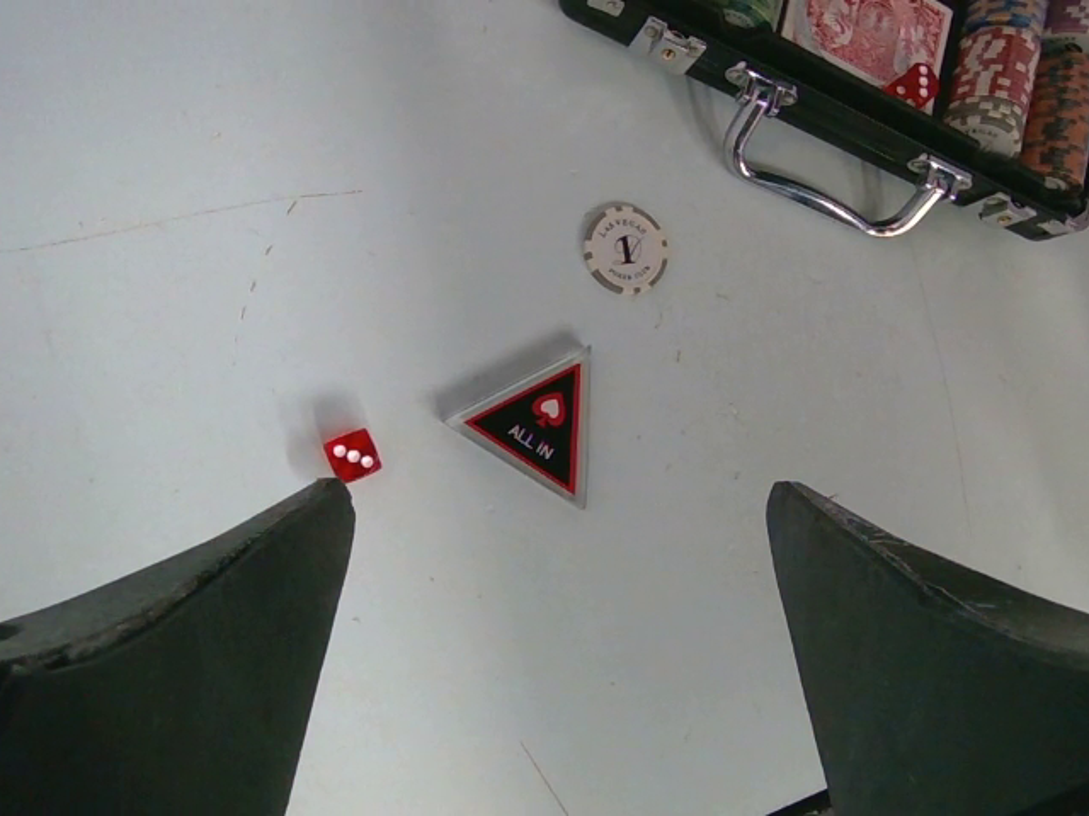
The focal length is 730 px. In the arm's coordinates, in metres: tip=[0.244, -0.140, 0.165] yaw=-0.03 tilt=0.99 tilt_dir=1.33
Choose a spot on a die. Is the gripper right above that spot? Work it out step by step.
Die: at (351, 451)
Going straight down, the gripper lands at: (438, 481)
Error right in the picture ≈ -0.035 m
Error up in the picture ≈ 0.012 m
Picture right, in the arm's axes = (cos(yaw), sin(yaw)) = (cos(-0.03), sin(-0.03)) = (1.000, -0.030)
Picture up, in the arm's axes = (-sin(yaw), cos(yaw)) = (0.030, 1.000)
Move = error right * picture right + error up * picture up = -0.035 * (1.000, -0.030) + 0.012 * (0.030, 1.000) = (-0.035, 0.013) m
Target = tip + move = (0.244, -0.140) + (-0.035, 0.013) = (0.209, -0.127) m
Distance to move = sqrt((-0.035)^2 + 0.013^2) = 0.037 m
Lined up (within 0.02 m)? 0.037 >= 0.02, so no
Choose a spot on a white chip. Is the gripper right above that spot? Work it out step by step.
White chip: at (627, 247)
Going straight down, the gripper lands at: (438, 481)
Error right in the picture ≈ 0.083 m
Error up in the picture ≈ 0.104 m
Picture right, in the arm's axes = (cos(yaw), sin(yaw)) = (cos(-0.03), sin(-0.03)) = (1.000, -0.030)
Picture up, in the arm's axes = (-sin(yaw), cos(yaw)) = (0.030, 1.000)
Move = error right * picture right + error up * picture up = 0.083 * (1.000, -0.030) + 0.104 * (0.030, 1.000) = (0.086, 0.102) m
Target = tip + move = (0.244, -0.140) + (0.086, 0.102) = (0.330, -0.038) m
Distance to move = sqrt(0.086^2 + 0.102^2) = 0.133 m
Lined up (within 0.02 m)? 0.133 >= 0.02, so no
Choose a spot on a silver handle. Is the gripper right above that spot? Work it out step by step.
Silver handle: at (768, 94)
Going straight down, the gripper lands at: (438, 481)
Error right in the picture ≈ 0.139 m
Error up in the picture ≈ 0.169 m
Picture right, in the arm's axes = (cos(yaw), sin(yaw)) = (cos(-0.03), sin(-0.03)) = (1.000, -0.030)
Picture up, in the arm's axes = (-sin(yaw), cos(yaw)) = (0.030, 1.000)
Move = error right * picture right + error up * picture up = 0.139 * (1.000, -0.030) + 0.169 * (0.030, 1.000) = (0.144, 0.165) m
Target = tip + move = (0.244, -0.140) + (0.144, 0.165) = (0.388, 0.025) m
Distance to move = sqrt(0.144^2 + 0.165^2) = 0.219 m
Lined up (within 0.02 m)? 0.219 >= 0.02, so no
